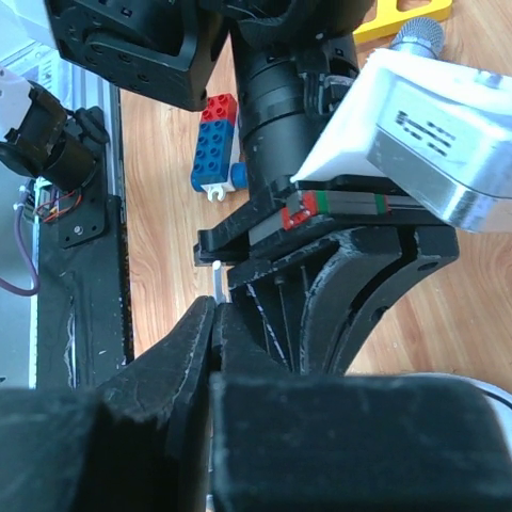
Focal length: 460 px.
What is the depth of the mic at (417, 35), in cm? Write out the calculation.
Physical size: about 4.1 cm
Opposite edges: (399, 31), (444, 41)
Size in the image = sqrt((444 - 399)^2 + (41 - 31)^2) = 46 px
Distance = focal length * physical size / size in the image = 460 * 4.1 / 46 = 41.0 cm
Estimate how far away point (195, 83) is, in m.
0.208
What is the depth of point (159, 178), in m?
0.541
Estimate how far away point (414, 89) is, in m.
0.110
